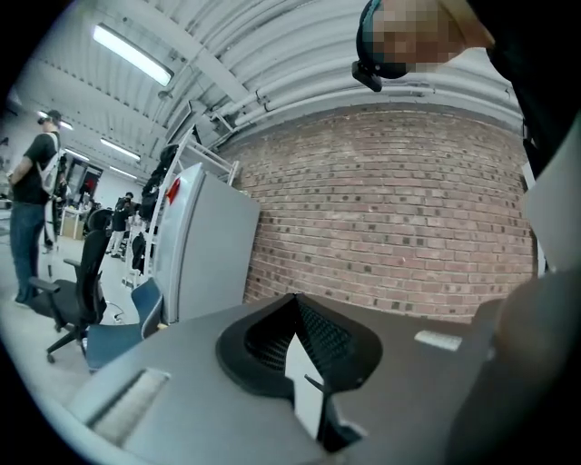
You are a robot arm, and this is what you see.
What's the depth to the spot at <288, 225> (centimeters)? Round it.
around 96 centimeters
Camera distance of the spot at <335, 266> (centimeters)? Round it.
around 75 centimeters
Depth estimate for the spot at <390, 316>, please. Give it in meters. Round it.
around 0.06 meters
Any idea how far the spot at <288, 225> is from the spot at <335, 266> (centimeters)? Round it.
around 42 centimeters
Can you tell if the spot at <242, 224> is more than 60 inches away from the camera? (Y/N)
N
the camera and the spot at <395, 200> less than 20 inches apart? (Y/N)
N
